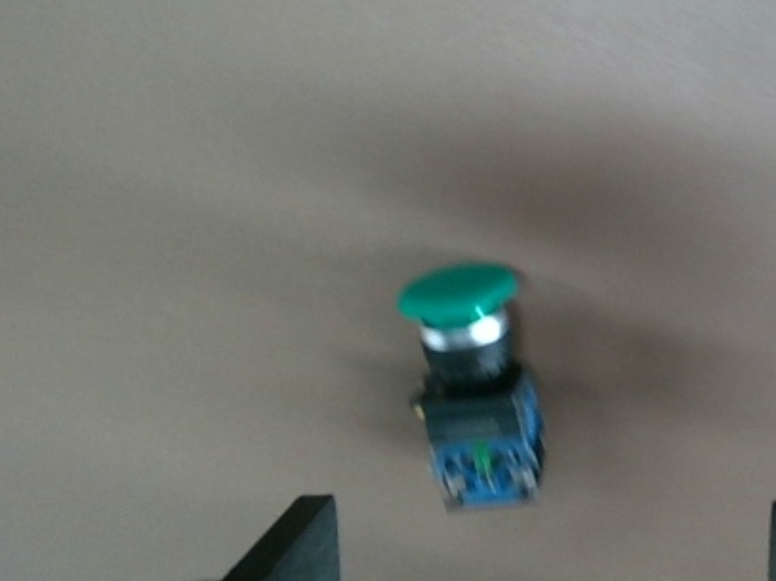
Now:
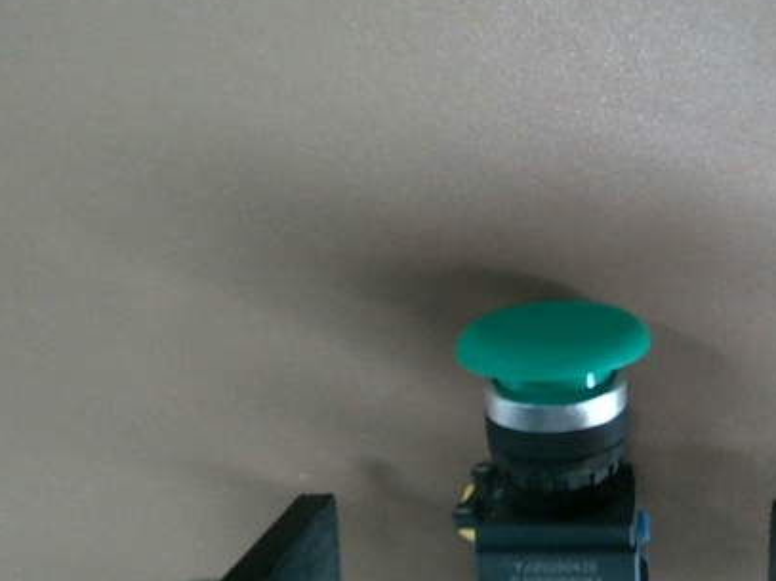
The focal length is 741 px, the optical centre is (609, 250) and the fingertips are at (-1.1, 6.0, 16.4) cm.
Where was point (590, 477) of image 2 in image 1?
[487, 374]
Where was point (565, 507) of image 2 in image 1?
[475, 390]
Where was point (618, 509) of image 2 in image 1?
[507, 389]
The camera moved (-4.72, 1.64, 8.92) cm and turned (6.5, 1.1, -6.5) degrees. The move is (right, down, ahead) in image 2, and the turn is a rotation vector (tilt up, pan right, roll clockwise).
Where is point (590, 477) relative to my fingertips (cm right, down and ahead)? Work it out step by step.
Match in image 1: (487, 374)
Lens distortion: small
Without the rotation = (487, 374) rotated by (-6.5, -1.1, 6.5) degrees = (451, 447)
Disparity in x = 451 − 590 = -139 px
Pixels from centre = 451 − 609 = -158 px
Depth = (focal length × move right − pixels from centre × move ahead) ÷ disparity = (741 × (-4.72) − (-158) × 8.92) ÷ (-139) = (-3497.52 − (-1409.36)) ÷ (-139) = -2088.16 ÷ (-139) = 15.0 cm
Right of the camera = (x − centre x) × depth ÷ focal length = (590 − 609) × 15.0 ÷ 741 = -0.4 cm
Down from the camera = (y − centre y) × depth ÷ focal length = (477 − 250) × 15.0 ÷ 741 = 4.6 cm
From the fingertips = (right, down, depth) − fingertips = (-0.4, 4.6, 15.0) − (-1.1, 6.0, 16.4) = (0.7, -1.4, -1.4) cm
If I closed now, would that point be between the fingertips? maybe
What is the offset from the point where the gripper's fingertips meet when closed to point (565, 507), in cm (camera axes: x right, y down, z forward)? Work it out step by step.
Match in image 1: (475, 390)
Lens distortion: small
Without the rotation = (475, 390) rotated by (-6.5, -1.1, 6.5) degrees = (436, 462)
Disparity in x = 436 − 565 = -129 px
Pixels from centre = 436 − 609 = -173 px
Depth = (focal length × move right − pixels from centre × move ahead) ÷ disparity = (741 × (-4.72) − (-173) × 8.92) ÷ (-129) = (-3497.52 − (-1543.16)) ÷ (-129) = -1954.36 ÷ (-129) = 15.2 cm
Right of the camera = (x − centre x) × depth ÷ focal length = (565 − 609) × 15.2 ÷ 741 = -0.9 cm
Down from the camera = (y − centre y) × depth ÷ focal length = (507 − 250) × 15.2 ÷ 741 = 5.3 cm
From the fingertips = (right, down, depth) − fingertips = (-0.9, 5.3, 15.2) − (-1.1, 6.0, 16.4) = (0.2, -0.7, -1.2) cm
If I closed now, would that point be between the fingertips? yes
